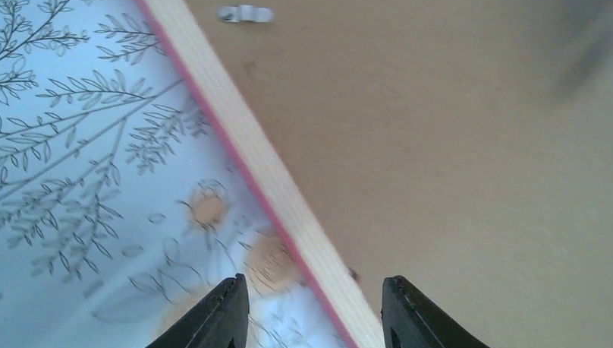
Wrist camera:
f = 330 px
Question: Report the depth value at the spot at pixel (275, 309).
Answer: 14.5 centimetres

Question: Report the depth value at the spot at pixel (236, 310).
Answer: 8.2 centimetres

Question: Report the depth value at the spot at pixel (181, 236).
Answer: 13.8 centimetres

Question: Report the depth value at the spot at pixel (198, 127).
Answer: 14.7 centimetres

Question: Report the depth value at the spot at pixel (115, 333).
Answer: 12.6 centimetres

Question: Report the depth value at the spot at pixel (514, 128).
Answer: 20.9 centimetres

